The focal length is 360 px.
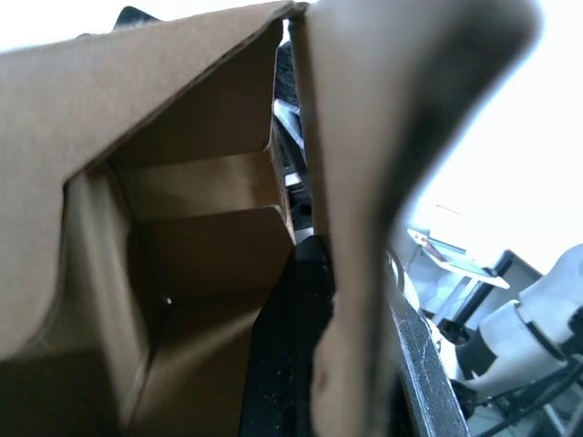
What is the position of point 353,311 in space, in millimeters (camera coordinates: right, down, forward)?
(12, 19, 70)

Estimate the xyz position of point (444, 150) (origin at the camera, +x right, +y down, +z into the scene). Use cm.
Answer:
(3.0, -1.3, 7.0)

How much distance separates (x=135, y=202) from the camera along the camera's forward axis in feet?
0.42

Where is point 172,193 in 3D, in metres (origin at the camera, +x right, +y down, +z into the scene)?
(-0.043, -0.008, 0.130)

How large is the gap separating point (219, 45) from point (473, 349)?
1.214ft

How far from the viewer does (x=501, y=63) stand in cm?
7.0

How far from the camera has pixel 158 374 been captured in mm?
115

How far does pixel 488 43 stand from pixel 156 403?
0.12 metres

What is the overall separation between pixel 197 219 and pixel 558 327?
306 millimetres

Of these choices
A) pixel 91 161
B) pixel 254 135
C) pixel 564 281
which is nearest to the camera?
pixel 91 161

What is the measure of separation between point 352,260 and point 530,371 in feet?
1.08

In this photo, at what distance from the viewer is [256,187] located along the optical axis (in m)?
0.14

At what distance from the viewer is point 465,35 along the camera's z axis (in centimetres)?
6.7

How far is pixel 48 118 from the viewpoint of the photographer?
0.189 feet

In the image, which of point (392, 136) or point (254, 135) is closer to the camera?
point (392, 136)

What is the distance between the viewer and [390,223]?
0.07m

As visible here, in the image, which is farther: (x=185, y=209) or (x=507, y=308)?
(x=507, y=308)

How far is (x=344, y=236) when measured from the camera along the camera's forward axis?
0.245ft

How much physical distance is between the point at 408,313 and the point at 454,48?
0.05 metres

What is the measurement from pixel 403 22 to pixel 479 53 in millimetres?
18

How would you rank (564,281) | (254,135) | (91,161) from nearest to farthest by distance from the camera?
1. (91,161)
2. (254,135)
3. (564,281)

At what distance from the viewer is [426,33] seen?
0.200 ft
